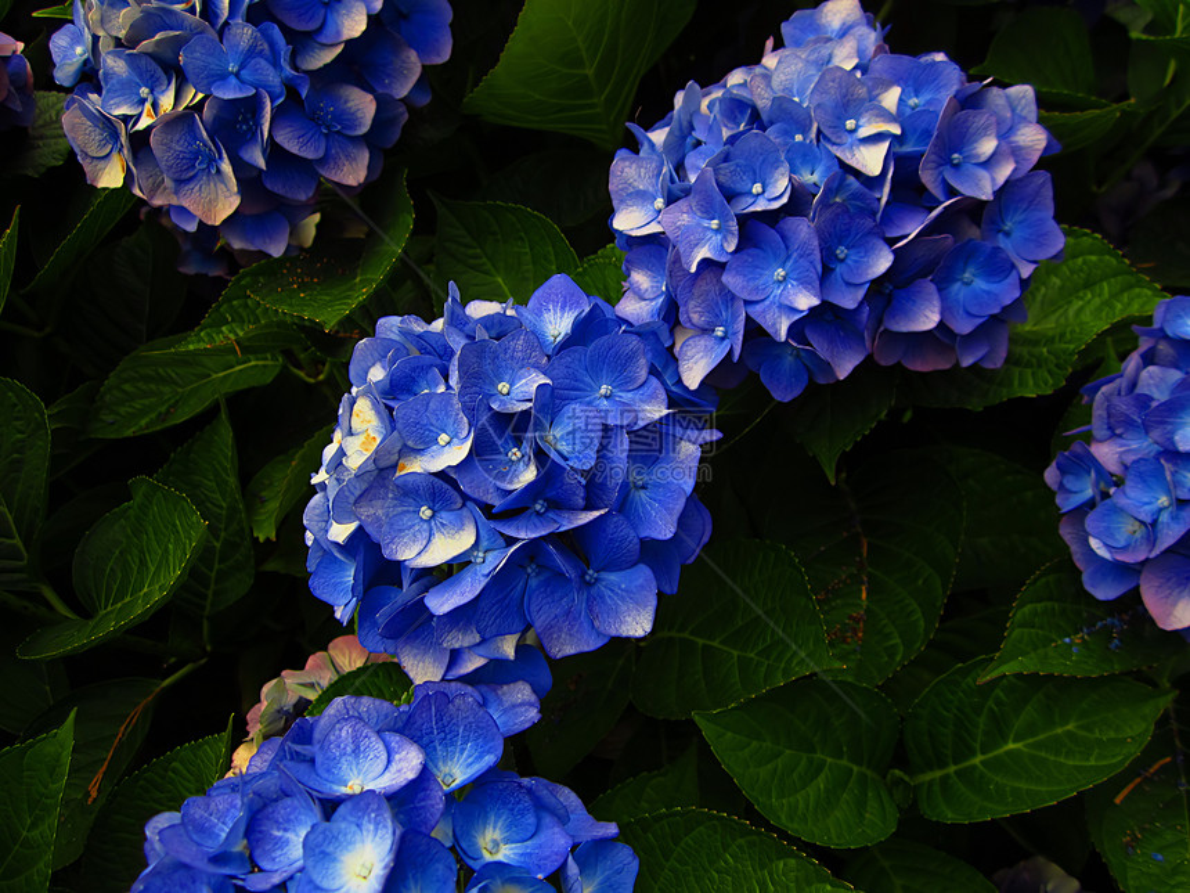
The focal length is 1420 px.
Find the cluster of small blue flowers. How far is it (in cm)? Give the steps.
Pixel: (390, 810)
Endpoints: (145, 827), (610, 823)
Apparent span = √((610 - 145)² + (827 - 823)²) = 465 px
Real span ≈ 13.9 cm
Distance from the camera = focal length · real span / apparent span = 1420 · 13.9 / 465 = 42.4 cm
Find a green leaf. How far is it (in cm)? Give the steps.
Pixel: (1021, 738)
Endpoints: (911, 760), (1168, 702)
Apparent span = √((1168 - 911)² + (760 - 702)²) = 263 px
Real span ≈ 10.0 cm
Distance from the camera = focal length · real span / apparent span = 1420 · 10.0 / 263 = 54.0 cm
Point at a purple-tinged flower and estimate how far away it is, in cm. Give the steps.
Pixel: (194, 168)
Endpoints: (165, 116), (224, 219)
Apparent span = √((224 - 165)² + (219 - 116)²) = 119 px
Real span ≈ 4.8 cm
Distance from the camera = focal length · real span / apparent span = 1420 · 4.8 / 119 = 57.3 cm
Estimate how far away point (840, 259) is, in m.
0.51
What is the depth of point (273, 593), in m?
0.66
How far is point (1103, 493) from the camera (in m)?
0.55
